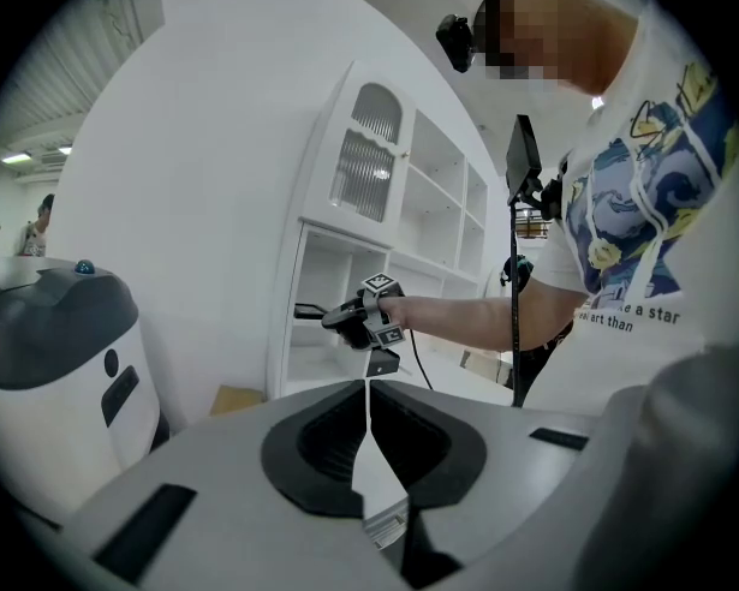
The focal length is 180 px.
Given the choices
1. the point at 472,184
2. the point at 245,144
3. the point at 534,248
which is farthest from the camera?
the point at 534,248

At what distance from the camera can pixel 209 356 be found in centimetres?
51.2

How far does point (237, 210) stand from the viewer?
1.618 feet

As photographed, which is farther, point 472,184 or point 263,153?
point 472,184

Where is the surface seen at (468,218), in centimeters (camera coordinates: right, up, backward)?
(50.1, 39.3, -81.1)

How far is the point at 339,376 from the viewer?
633 mm

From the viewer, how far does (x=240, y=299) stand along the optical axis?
21.34 inches

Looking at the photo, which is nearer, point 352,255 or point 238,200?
point 238,200

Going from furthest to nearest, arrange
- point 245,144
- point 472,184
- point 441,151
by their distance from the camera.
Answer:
point 472,184, point 441,151, point 245,144

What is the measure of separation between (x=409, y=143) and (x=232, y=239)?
681mm

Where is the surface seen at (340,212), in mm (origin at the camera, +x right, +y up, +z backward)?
(-73, 211, -430)

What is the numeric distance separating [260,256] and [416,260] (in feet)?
1.811

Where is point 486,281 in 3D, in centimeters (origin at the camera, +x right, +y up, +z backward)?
(106.9, 12.4, -149.4)

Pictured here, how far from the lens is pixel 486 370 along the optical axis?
1293 millimetres

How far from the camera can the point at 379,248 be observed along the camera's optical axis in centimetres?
53.1

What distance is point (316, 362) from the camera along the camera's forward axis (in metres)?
0.693

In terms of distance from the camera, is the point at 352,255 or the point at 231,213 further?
the point at 352,255

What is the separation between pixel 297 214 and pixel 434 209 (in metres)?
0.698

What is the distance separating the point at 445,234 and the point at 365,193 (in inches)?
20.05

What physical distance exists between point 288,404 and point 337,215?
43.5 cm

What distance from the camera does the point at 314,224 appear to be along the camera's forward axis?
41.1 cm

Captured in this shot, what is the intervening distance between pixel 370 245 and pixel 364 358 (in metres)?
0.367

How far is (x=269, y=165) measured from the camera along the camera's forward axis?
19.65 inches
